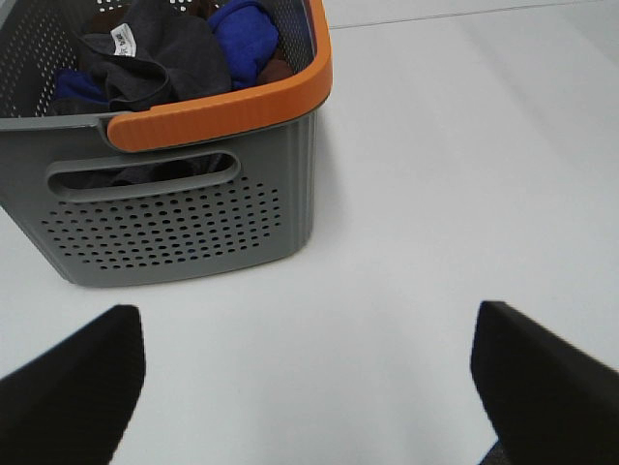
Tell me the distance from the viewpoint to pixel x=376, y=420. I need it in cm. about 34.8 cm
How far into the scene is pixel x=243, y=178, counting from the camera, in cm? about 33.9 cm
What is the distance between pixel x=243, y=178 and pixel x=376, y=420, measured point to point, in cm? about 20.0 cm
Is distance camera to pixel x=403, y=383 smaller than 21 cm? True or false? false
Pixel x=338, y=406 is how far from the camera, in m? about 0.355 m
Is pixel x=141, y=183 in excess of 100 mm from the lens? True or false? true
